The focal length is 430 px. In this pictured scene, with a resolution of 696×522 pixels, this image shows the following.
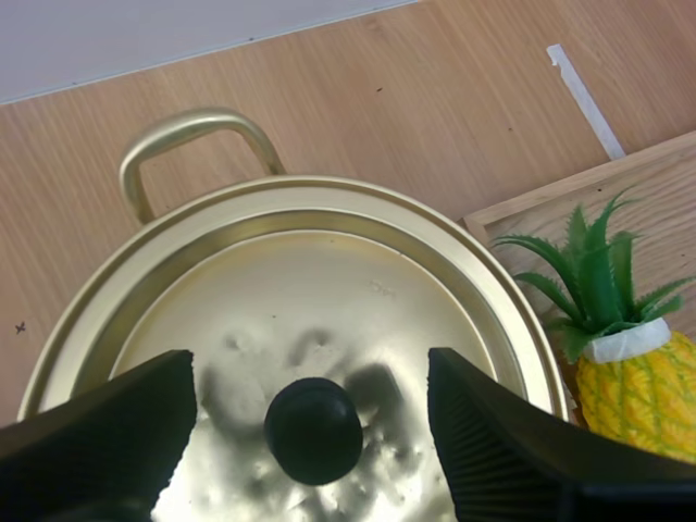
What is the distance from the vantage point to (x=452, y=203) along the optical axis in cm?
24.3

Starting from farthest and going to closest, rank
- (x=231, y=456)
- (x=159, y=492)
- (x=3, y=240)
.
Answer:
(x=3, y=240), (x=231, y=456), (x=159, y=492)

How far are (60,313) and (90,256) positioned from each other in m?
0.030

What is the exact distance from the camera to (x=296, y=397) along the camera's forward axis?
111 mm

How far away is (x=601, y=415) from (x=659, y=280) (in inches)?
4.22

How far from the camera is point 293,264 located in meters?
0.152

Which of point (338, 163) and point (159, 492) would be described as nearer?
point (159, 492)

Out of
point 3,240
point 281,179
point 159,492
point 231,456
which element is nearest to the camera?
point 159,492

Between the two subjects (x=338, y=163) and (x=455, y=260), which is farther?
(x=338, y=163)

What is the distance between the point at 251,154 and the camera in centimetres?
23.3

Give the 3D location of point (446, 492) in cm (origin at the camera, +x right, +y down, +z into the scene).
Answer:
(3.0, 7.6, 13.7)

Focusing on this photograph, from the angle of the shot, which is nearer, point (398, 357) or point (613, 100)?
point (398, 357)

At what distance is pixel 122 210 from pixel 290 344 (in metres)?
0.133

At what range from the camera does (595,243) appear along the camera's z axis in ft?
0.574

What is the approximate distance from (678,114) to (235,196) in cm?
30.3

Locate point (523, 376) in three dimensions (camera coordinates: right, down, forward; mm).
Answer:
(59, 41, 148)

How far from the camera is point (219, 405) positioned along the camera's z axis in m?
0.135

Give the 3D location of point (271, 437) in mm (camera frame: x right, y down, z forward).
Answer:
(-22, 47, 110)

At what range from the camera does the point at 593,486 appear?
0.050m

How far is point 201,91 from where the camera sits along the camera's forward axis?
9.38 inches

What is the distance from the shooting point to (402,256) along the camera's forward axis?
0.521 feet

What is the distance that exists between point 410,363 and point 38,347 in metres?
0.174

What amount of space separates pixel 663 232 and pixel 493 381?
22.3 centimetres
